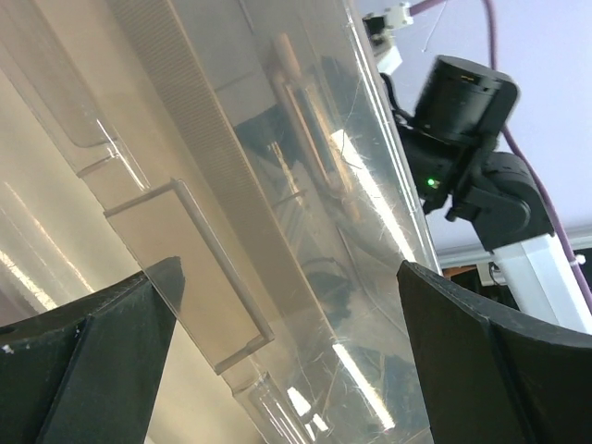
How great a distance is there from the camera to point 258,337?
144 millimetres

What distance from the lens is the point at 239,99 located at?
0.122 metres

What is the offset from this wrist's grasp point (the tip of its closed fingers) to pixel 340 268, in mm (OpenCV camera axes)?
(21, 2, 3)

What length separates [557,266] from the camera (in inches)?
12.62

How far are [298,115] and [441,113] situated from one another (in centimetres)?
20.4

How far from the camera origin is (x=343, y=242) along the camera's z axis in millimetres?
150

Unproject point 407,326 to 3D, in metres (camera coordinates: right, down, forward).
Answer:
(0.042, 0.039, 0.136)

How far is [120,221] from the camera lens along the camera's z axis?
116mm

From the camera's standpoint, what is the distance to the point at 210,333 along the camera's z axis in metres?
0.135

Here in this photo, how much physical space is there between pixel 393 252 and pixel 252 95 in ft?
0.283

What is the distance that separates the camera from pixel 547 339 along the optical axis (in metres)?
0.067

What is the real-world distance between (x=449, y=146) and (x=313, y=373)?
23.5 centimetres

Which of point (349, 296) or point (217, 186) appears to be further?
point (349, 296)

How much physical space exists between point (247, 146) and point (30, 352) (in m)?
0.087

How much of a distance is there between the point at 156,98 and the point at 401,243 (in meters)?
0.110

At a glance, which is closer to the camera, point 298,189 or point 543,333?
point 543,333

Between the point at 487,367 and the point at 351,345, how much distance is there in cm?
8.5

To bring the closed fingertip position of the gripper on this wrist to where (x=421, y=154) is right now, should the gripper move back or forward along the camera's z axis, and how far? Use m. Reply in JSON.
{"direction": "forward", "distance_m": 0.161}

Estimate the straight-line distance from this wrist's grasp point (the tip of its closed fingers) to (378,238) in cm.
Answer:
3.9

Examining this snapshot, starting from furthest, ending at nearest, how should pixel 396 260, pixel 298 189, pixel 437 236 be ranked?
pixel 437 236
pixel 396 260
pixel 298 189

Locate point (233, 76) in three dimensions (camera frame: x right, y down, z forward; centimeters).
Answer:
(-2.1, -4.9, 11.9)

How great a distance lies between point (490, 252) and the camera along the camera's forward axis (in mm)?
326

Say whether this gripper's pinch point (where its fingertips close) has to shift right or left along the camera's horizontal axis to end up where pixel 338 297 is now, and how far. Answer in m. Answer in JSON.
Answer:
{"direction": "right", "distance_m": 0.020}

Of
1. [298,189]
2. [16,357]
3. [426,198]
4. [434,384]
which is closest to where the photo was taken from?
[16,357]

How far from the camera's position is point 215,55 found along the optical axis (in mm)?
116

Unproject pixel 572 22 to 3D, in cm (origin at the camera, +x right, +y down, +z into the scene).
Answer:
(37.3, -27.2, 48.6)
